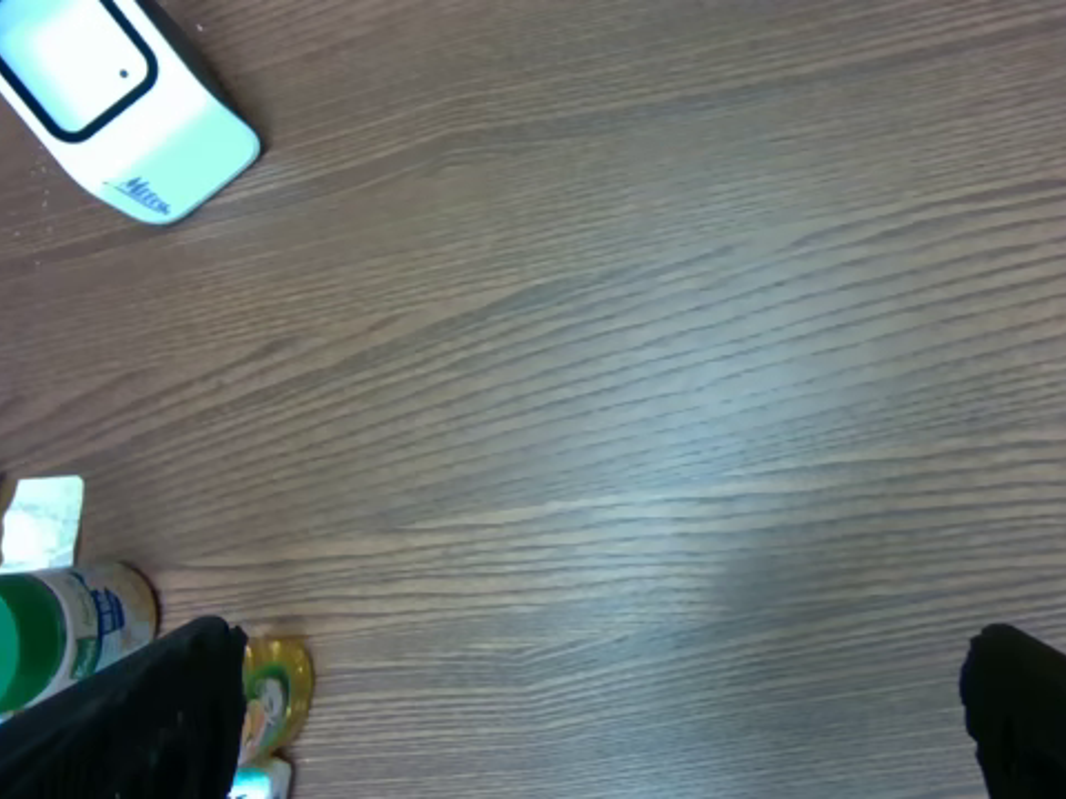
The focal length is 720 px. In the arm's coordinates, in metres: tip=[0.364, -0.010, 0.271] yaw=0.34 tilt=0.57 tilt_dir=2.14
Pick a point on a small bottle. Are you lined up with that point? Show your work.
Small bottle: at (23, 633)
Spot straight below the gripper: (703, 530)
Offset right in the picture ≈ -0.318 m
Offset up in the picture ≈ -0.050 m
Picture right, in the arm's axes = (cos(yaw), sin(yaw)) = (cos(0.34), sin(0.34)) = (0.943, 0.333)
Picture up, in the arm's axes = (-sin(yaw), cos(yaw)) = (-0.333, 0.943)
Move = offset right × picture right + offset up × picture up = -0.318 × (0.943, 0.333) + (-0.050) × (-0.333, 0.943) = (-0.283, -0.153) m
New position = tip + move = (0.364, -0.010) + (-0.283, -0.153) = (0.081, -0.163) m
Length of the move = √((-0.283)² + (-0.153)²) = 0.322 m
Lined up (within 0.02 m)? 0.322 ≥ 0.02, so no
